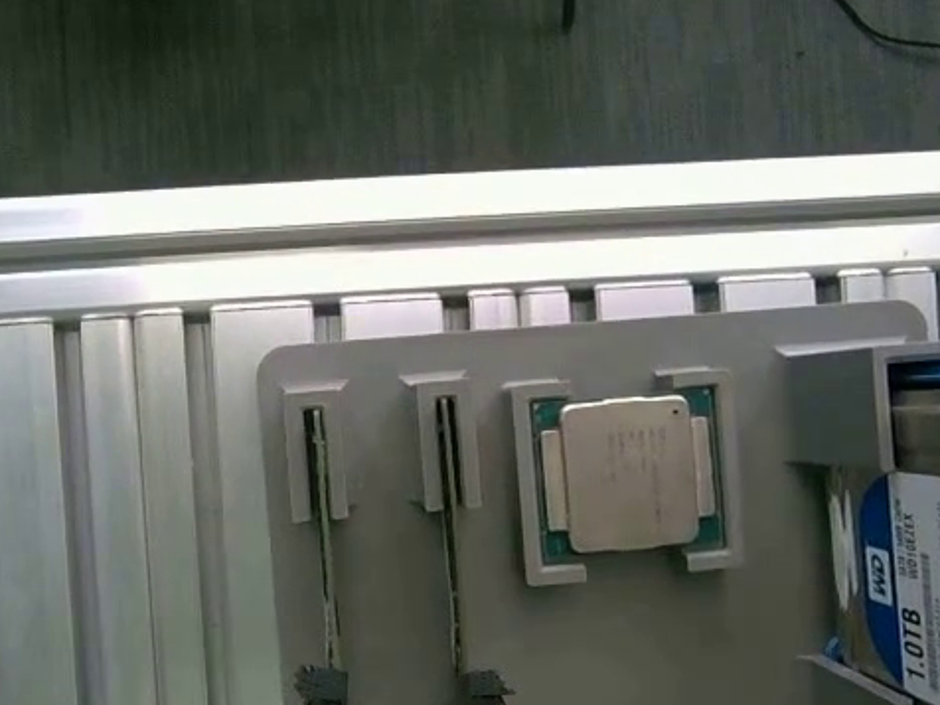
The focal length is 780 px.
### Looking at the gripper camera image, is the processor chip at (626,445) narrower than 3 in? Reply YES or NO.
YES

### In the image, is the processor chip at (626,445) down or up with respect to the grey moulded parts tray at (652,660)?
Up

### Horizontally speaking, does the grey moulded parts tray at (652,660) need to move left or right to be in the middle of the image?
Left

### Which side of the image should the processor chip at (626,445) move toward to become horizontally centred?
Left

